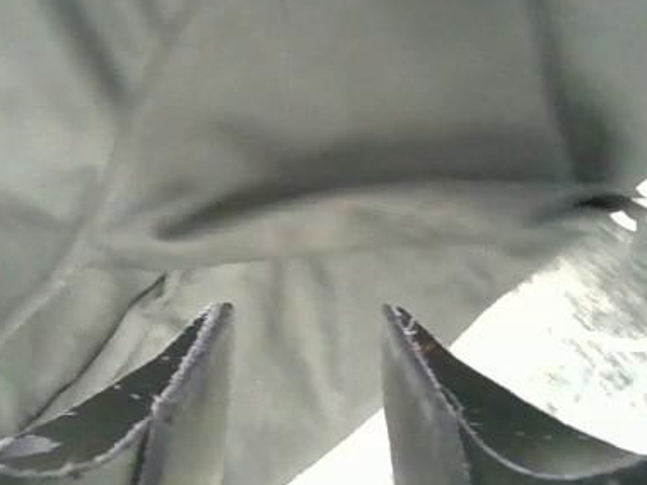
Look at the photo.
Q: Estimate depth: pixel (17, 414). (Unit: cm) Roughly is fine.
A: 30
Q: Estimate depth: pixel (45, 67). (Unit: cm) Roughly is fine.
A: 22
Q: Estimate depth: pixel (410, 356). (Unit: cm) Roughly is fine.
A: 11
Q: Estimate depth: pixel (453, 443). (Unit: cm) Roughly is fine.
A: 8
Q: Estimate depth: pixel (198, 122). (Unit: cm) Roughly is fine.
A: 22
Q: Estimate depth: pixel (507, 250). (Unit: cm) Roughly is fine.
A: 22
